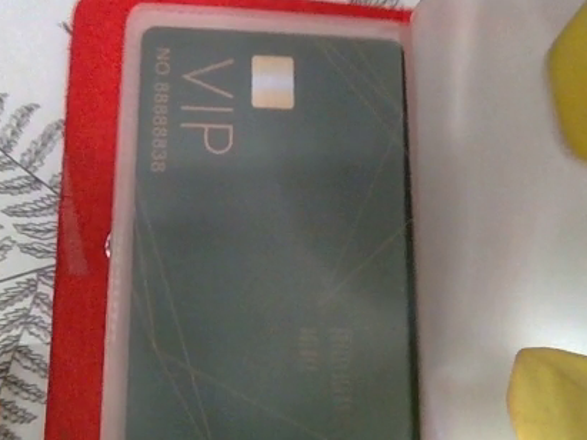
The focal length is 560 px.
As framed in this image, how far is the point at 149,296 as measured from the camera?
102mm

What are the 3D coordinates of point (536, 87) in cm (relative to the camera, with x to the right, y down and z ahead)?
(5.1, -2.8, 12.0)

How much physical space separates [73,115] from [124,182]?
1.9cm

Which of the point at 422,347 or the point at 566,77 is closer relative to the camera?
the point at 566,77

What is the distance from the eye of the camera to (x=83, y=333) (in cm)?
10.2

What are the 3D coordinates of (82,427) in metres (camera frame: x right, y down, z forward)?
(-0.039, 0.038, 0.101)

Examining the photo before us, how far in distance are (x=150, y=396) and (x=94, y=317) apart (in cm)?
1.8

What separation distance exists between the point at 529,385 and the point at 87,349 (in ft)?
0.249

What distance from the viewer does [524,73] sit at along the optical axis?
120 millimetres

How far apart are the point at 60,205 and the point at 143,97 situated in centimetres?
2.7

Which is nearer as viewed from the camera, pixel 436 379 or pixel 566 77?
pixel 566 77

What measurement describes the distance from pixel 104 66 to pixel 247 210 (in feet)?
0.137

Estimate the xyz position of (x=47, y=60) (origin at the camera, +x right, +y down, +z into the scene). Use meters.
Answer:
(-0.052, -0.034, 0.112)

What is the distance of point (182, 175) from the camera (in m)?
0.104

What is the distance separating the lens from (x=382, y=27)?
0.117 m

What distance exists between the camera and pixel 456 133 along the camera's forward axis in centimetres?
11.7

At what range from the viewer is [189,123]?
0.106m

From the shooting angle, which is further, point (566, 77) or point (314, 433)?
point (314, 433)

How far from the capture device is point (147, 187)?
103 millimetres

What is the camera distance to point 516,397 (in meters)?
0.099
